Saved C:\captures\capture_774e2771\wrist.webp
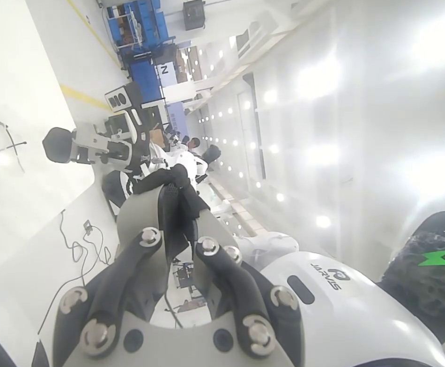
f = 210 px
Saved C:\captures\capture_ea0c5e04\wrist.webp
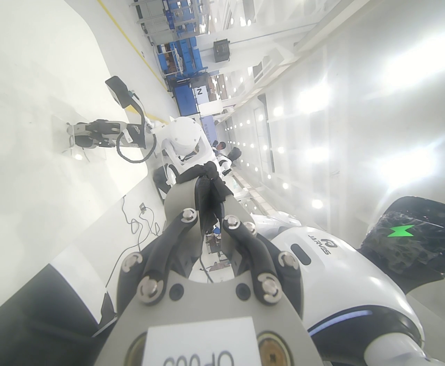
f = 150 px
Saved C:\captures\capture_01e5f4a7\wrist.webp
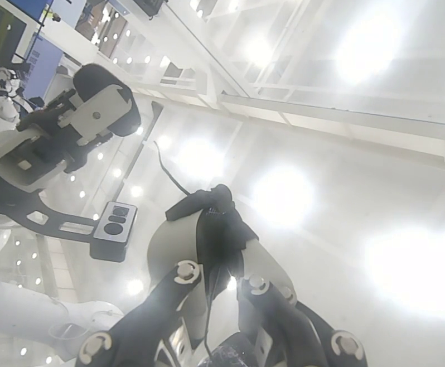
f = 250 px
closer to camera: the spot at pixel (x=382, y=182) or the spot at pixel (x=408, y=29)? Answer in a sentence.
Measured from the camera, the closer of the spot at pixel (x=382, y=182) and the spot at pixel (x=408, y=29) is the spot at pixel (x=382, y=182).
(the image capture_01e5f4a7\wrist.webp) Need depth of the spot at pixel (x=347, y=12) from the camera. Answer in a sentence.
Measured from the camera, the spot at pixel (x=347, y=12) is 331.9 centimeters away.
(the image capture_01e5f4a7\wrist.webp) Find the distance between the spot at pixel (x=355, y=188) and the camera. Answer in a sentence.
The camera sees the spot at pixel (x=355, y=188) at a depth of 255.3 centimeters.
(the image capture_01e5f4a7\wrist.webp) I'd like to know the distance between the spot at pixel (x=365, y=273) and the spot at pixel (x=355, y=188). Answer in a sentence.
The spot at pixel (x=355, y=188) lies at a distance from the spot at pixel (x=365, y=273) of about 87.4 centimeters.
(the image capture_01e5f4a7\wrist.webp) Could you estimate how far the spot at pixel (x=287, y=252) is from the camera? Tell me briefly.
The depth of the spot at pixel (x=287, y=252) is 271.1 centimeters.
